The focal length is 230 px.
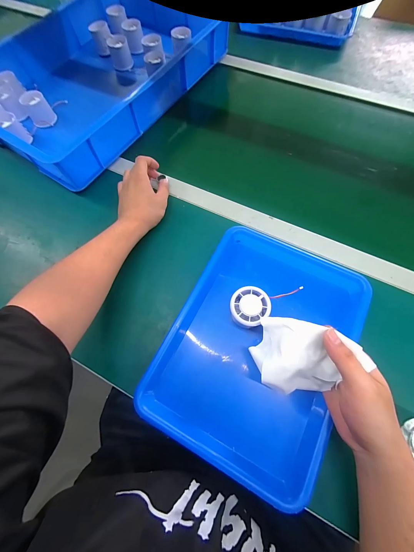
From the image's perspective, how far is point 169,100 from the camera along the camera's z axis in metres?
0.542

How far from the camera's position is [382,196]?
0.477 m

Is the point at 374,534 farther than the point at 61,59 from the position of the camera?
No

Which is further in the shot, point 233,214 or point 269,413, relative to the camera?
point 233,214

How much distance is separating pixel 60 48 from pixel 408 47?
3.000ft

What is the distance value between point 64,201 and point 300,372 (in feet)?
1.710

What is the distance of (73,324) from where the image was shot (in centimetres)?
28.9

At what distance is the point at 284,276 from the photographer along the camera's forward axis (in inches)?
15.57

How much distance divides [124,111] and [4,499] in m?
0.564

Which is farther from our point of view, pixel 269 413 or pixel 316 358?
pixel 269 413

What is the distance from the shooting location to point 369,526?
0.255 meters

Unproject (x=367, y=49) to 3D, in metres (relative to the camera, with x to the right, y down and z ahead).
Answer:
(0.437, -0.616, 0.625)

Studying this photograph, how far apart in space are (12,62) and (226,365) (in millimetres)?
831

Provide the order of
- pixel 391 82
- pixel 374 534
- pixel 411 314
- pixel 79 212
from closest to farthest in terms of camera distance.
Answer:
pixel 374 534 < pixel 411 314 < pixel 79 212 < pixel 391 82

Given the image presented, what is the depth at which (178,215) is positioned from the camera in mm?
450

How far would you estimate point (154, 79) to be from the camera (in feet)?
1.569

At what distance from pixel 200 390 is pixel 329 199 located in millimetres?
517

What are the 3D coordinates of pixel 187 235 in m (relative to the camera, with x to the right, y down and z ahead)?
(-0.037, -0.077, 0.441)

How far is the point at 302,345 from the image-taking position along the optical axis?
10.77 inches

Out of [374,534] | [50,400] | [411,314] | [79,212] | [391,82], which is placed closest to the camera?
[50,400]

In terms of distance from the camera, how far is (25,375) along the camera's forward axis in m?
0.197

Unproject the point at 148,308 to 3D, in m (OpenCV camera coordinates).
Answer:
(-0.100, 0.055, 0.390)

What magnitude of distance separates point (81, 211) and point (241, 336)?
0.400 metres
